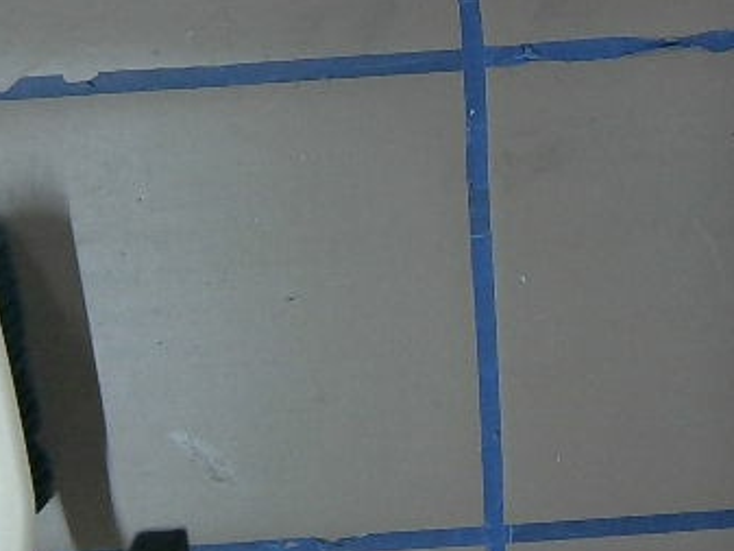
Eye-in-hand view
The image puts the surface at (410, 456) at a depth of twenty inches.
Taking depth into account, the surface at (112, 323) and the surface at (419, 521) are seven inches apart.
The surface at (112, 323) sits twenty inches from the camera.
The 3D distance between the surface at (349, 184) and the surface at (702, 475) comes to nine inches.
